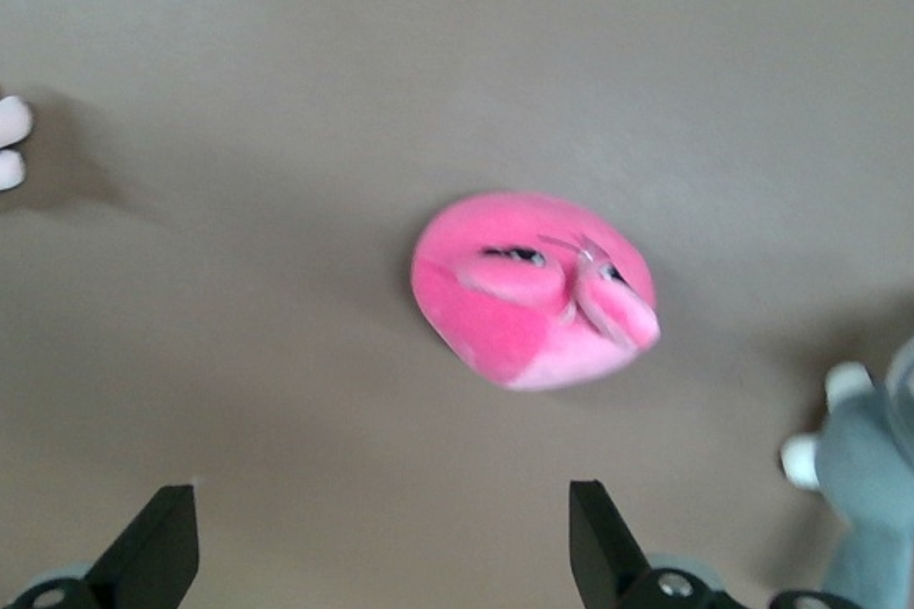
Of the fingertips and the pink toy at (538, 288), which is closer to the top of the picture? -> the pink toy at (538, 288)
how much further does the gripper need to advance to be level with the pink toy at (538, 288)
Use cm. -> roughly 23.5 cm
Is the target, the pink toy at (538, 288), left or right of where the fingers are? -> right
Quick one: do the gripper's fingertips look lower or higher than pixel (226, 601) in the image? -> higher
